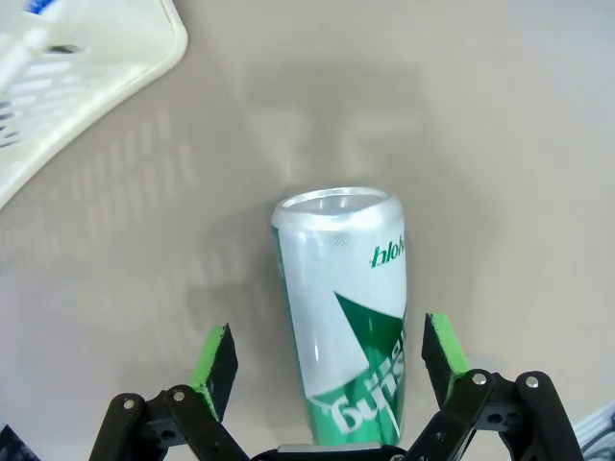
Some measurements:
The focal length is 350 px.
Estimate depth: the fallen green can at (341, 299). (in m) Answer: 0.120 meters
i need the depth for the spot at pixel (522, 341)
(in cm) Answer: 18.1 centimeters
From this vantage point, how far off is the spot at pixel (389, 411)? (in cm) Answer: 14.1 centimeters
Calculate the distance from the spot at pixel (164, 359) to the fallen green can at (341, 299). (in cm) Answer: 13.6 centimeters
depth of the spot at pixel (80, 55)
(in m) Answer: 0.086 meters
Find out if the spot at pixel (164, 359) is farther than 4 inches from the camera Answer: yes
